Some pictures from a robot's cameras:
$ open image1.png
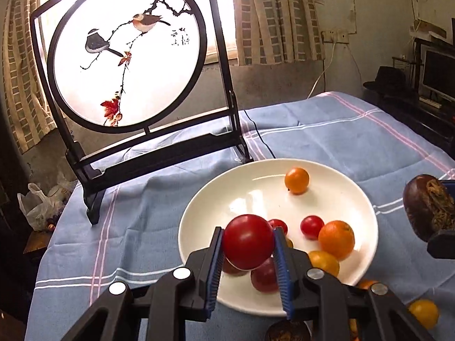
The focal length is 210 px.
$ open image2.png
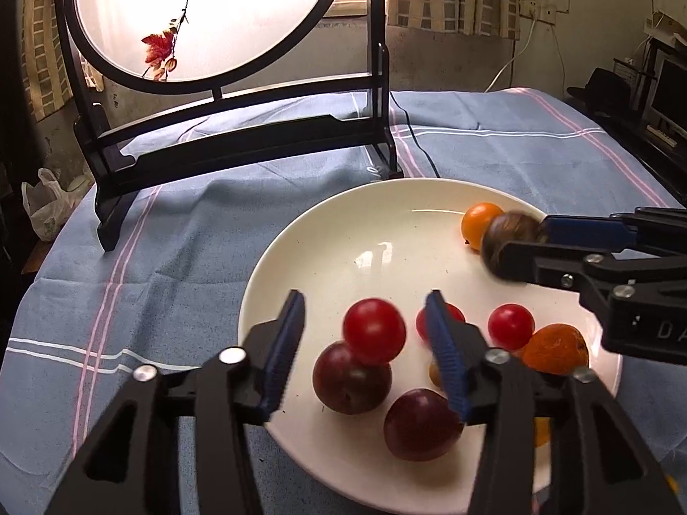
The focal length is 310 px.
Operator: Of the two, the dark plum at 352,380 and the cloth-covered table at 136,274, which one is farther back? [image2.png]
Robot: the cloth-covered table
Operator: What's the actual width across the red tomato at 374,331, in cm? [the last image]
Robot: 2.6 centimeters
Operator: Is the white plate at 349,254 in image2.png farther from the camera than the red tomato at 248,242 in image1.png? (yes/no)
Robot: yes
